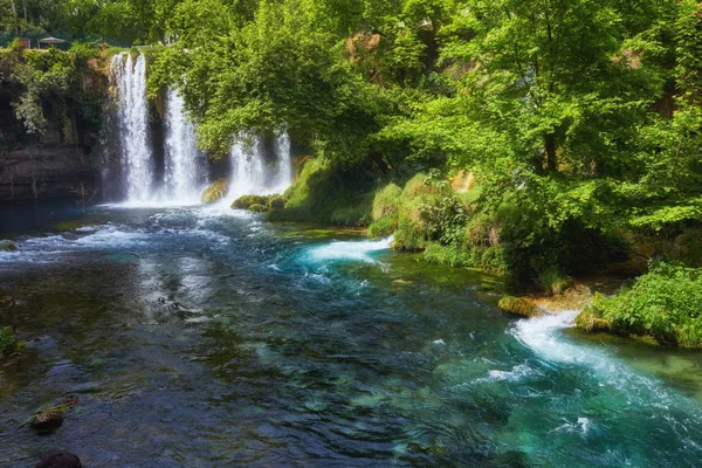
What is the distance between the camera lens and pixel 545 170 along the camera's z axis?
1491 centimetres

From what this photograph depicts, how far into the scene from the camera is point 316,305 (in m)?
14.6

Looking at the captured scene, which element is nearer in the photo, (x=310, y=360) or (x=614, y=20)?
(x=310, y=360)

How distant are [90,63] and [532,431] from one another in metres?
41.9

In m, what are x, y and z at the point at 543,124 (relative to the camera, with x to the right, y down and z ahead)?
(4.89, -2.78, 12.98)

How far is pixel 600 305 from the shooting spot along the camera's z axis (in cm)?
1226

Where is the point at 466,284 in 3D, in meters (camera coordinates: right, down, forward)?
(3.60, 1.59, 15.96)

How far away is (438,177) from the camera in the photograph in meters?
23.1

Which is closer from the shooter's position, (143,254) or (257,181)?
(143,254)

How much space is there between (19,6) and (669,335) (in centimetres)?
6924

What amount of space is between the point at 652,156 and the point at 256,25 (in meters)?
22.6

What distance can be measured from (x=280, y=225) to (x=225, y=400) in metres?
18.5

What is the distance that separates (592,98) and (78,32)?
216 feet

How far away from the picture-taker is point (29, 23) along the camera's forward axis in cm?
5653

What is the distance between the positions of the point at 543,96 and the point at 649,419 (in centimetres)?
904

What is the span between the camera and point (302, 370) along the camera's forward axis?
34.7ft

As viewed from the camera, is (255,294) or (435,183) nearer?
(255,294)

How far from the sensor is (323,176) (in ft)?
101

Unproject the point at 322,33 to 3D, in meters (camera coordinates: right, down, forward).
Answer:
(-1.68, -11.78, 30.00)

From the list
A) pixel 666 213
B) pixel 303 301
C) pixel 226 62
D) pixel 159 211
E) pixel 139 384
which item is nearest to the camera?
pixel 139 384

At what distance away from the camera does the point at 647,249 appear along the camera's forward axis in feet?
49.4

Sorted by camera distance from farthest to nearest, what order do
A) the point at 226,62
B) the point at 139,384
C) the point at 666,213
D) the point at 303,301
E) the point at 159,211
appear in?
1. the point at 159,211
2. the point at 226,62
3. the point at 303,301
4. the point at 666,213
5. the point at 139,384

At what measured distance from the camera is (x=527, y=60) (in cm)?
1505
